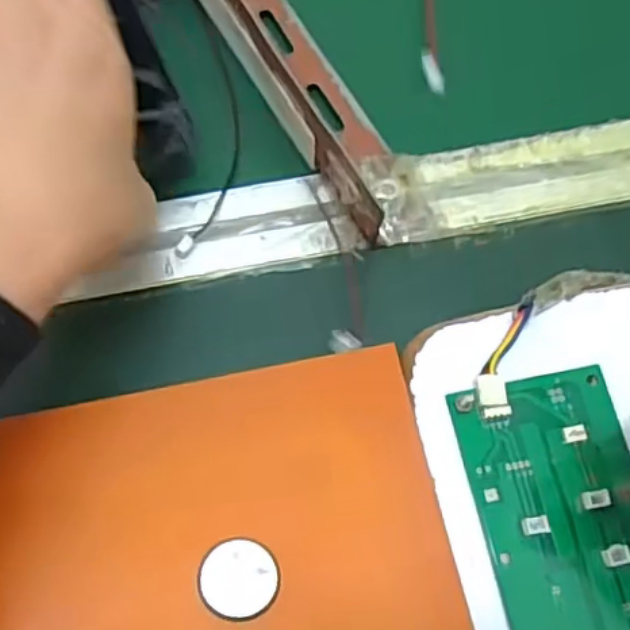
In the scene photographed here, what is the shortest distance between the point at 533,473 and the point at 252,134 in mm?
209

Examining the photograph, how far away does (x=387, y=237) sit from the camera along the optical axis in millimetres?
357

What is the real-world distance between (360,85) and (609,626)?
1.395 feet

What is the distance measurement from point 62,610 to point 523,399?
0.195 metres

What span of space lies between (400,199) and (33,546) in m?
0.218

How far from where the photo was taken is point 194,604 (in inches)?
10.46

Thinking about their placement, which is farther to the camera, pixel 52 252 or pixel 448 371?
pixel 448 371

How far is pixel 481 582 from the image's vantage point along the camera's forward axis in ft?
0.919

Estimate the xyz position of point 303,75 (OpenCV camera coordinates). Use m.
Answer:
(-0.006, -0.115, 0.397)

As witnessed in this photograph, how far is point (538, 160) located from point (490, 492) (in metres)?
0.173

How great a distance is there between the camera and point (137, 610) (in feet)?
0.863

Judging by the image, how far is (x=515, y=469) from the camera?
29.8 cm

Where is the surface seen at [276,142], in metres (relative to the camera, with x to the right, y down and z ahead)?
(-0.019, -0.081, 0.387)

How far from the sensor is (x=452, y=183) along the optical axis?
37.1 centimetres

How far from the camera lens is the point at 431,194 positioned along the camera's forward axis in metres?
0.368

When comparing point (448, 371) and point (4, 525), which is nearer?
point (4, 525)

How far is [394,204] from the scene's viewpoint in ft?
1.186

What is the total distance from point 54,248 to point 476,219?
0.660 feet

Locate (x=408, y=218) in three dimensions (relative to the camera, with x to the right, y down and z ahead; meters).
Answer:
(0.043, -0.042, 0.364)

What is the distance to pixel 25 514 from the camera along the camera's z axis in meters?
0.268
